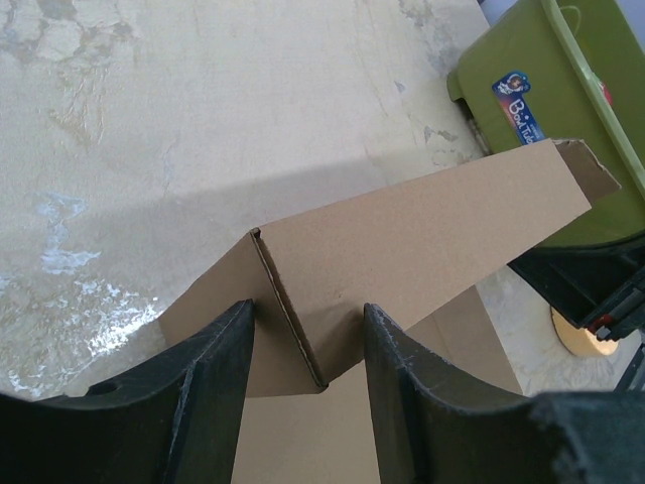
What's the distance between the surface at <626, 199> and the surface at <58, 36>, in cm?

57.8 centimeters

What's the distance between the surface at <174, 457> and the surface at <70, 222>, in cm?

25.1 centimeters

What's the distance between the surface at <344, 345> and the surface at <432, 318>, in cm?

29.7 centimeters

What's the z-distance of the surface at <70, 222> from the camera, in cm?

26.6 centimeters

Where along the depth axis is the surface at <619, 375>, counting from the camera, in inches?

23.8 inches

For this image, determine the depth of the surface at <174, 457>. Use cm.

7.1 centimeters

